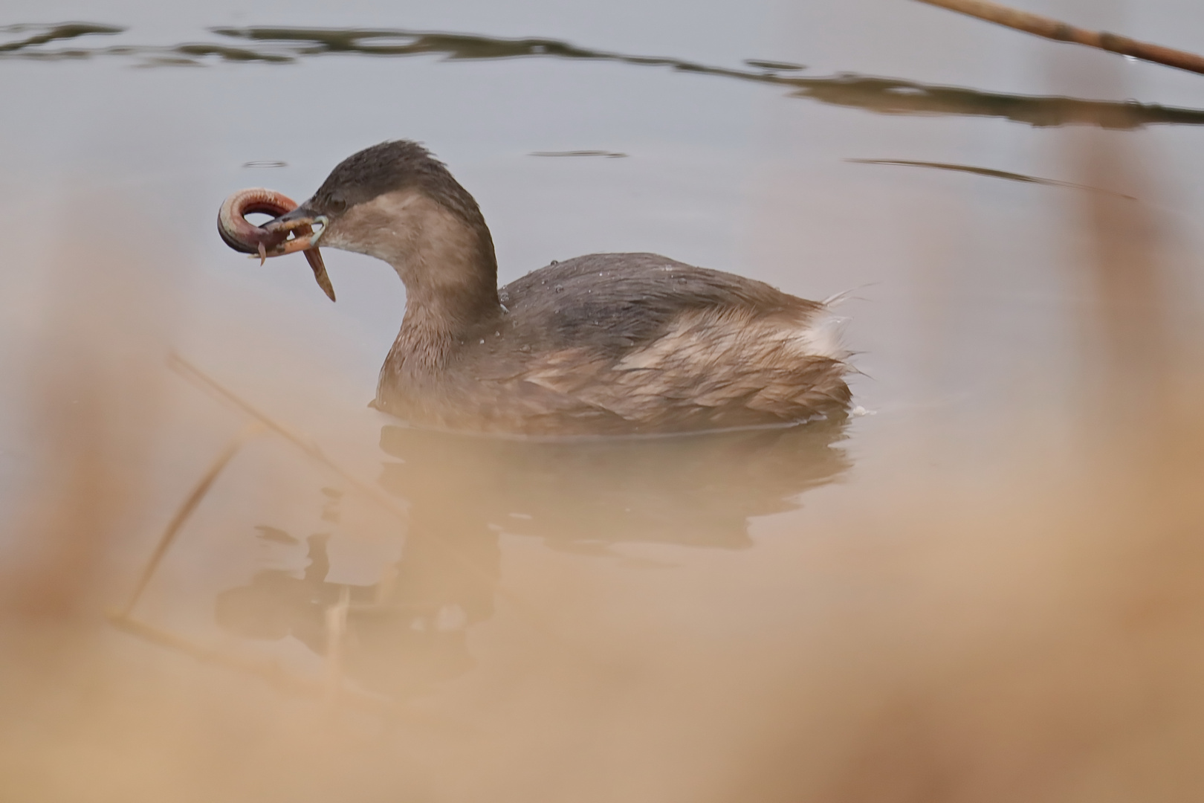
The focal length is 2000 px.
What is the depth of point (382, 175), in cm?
73.7
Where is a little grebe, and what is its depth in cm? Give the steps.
Location: (551, 319)
Edges: (223, 218), (844, 406)
Span in pixels = sqrt((844 - 223)**2 + (406 - 218)**2) = 649 px
Real span ~ 24.0 cm
Depth = focal length * real span / span in pixels = 2000 * 24.0 / 649 = 74.0 cm
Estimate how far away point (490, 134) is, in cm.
96.2
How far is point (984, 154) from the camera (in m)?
0.939
